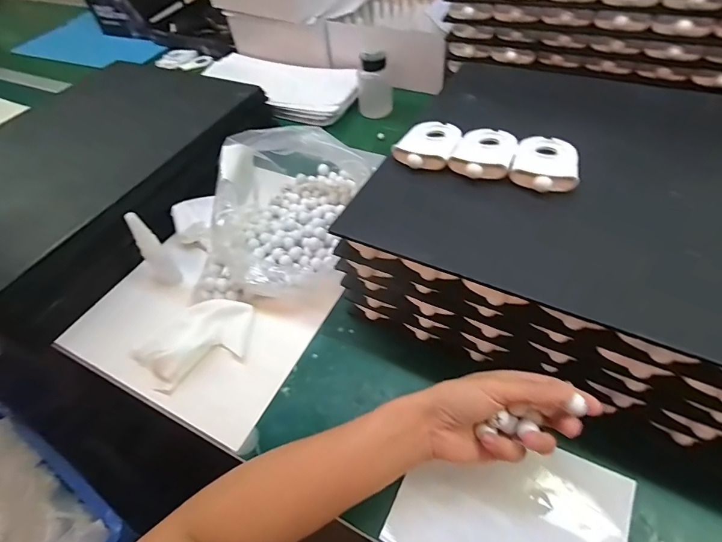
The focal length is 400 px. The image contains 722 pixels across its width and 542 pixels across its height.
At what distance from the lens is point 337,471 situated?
12.54 inches

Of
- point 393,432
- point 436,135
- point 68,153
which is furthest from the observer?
point 68,153

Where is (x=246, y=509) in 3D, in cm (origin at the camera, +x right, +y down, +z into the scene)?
(-8.7, 18.2, 31.0)

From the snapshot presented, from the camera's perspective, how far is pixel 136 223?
0.469m

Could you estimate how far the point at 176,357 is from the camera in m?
0.438

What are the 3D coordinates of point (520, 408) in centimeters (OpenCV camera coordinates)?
(13.2, 11.4, 33.4)

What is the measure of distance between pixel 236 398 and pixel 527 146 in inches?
16.32

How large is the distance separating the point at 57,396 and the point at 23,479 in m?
0.349

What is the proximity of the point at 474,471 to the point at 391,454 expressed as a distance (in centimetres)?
9.6

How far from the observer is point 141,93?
0.923 meters

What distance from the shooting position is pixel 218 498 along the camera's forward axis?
1.051ft

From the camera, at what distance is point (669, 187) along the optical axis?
20.41 inches

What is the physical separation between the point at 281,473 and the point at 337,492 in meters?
0.047

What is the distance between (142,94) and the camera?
0.925 metres

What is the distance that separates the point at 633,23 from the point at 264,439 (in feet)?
2.017

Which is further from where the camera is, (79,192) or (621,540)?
(79,192)

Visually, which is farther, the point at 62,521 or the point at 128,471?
the point at 128,471

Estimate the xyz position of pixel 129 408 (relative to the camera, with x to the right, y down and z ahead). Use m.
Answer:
(-0.619, 0.367, 1.080)

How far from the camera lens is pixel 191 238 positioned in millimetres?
574

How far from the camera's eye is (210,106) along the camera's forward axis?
0.654m

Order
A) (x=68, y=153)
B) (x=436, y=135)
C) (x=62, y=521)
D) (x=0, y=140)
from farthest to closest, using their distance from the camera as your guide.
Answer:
1. (x=68, y=153)
2. (x=0, y=140)
3. (x=62, y=521)
4. (x=436, y=135)

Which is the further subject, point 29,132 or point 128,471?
point 128,471

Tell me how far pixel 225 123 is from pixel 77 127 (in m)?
0.343
